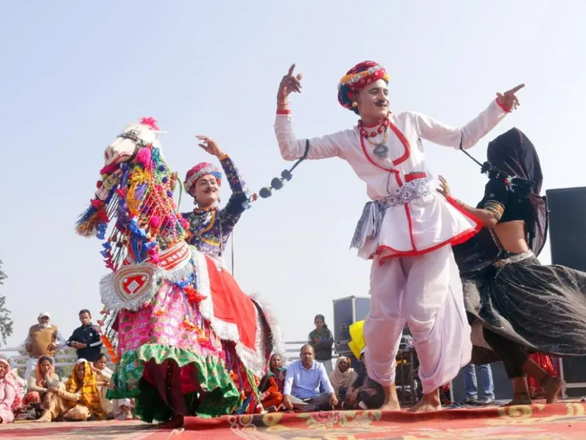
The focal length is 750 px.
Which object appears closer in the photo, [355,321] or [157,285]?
[157,285]

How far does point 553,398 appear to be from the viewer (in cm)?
498

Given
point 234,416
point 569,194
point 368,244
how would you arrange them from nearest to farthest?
point 234,416 → point 368,244 → point 569,194

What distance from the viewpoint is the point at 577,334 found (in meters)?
4.86

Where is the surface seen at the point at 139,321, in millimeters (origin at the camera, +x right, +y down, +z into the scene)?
(-921, 606, 4525)

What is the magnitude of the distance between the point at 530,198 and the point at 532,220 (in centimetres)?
17

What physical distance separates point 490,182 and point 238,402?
243 centimetres

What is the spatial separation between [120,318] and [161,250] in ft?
1.63

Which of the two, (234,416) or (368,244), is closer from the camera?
(234,416)

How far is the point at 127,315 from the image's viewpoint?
15.2ft

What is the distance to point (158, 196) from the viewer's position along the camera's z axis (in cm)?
490

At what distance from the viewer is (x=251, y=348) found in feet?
17.3

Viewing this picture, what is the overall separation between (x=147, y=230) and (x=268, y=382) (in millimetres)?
4171

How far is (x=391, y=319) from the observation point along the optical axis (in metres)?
4.38

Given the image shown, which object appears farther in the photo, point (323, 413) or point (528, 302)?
point (528, 302)

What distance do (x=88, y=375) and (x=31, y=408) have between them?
0.78m

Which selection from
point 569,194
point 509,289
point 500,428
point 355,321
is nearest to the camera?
point 500,428

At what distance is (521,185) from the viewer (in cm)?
563

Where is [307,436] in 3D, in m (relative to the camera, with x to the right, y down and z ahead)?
(0.05, 0.78, 2.71)

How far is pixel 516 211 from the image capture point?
5.64 meters

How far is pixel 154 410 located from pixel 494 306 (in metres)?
2.39

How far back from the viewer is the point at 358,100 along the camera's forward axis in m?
4.73

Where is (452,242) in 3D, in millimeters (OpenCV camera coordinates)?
(920, 130, 4347)
